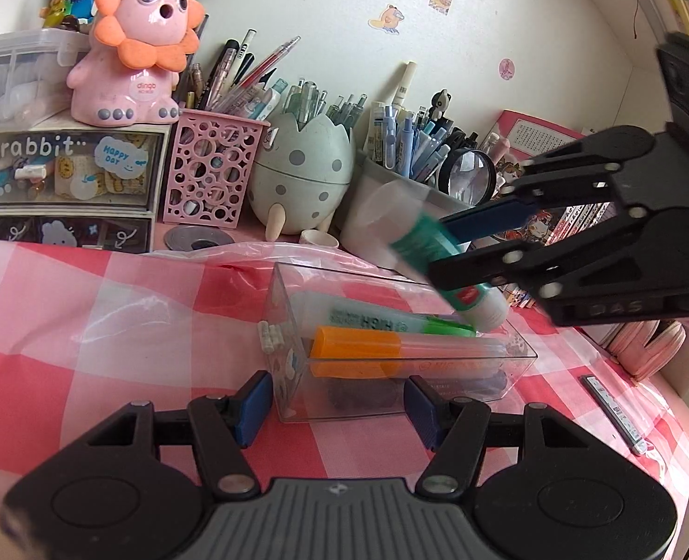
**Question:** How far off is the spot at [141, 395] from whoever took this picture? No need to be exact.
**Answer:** 13 centimetres.

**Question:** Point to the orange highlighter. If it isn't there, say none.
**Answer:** [358, 347]

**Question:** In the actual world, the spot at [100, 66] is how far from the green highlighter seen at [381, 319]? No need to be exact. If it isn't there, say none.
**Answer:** 20 centimetres.

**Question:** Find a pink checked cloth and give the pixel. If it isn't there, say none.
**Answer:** [56, 327]

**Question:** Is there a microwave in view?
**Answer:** Nope.

